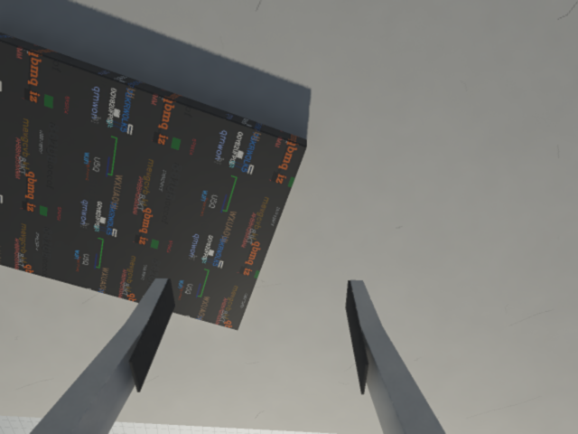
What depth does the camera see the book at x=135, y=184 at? 25.3 cm.
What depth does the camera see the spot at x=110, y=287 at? 29.2 cm.
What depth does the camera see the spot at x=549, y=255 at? 28.8 cm.
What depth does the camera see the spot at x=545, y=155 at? 25.3 cm.
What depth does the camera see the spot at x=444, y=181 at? 26.3 cm.
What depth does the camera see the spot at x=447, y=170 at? 25.9 cm.
